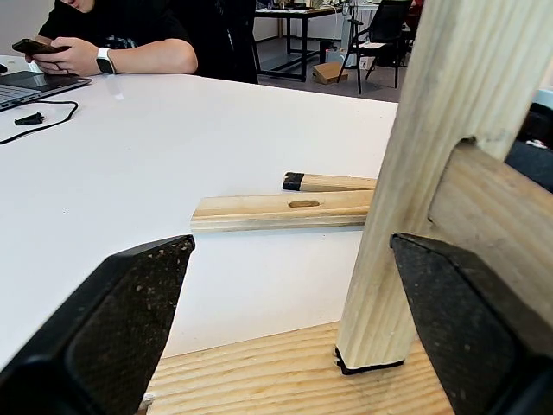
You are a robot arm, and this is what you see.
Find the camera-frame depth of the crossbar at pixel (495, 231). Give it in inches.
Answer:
3 inches
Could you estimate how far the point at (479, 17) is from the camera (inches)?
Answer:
3 inches
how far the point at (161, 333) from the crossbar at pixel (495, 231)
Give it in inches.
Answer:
4 inches
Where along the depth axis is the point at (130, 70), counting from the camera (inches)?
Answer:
27 inches
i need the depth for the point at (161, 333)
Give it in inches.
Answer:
3 inches
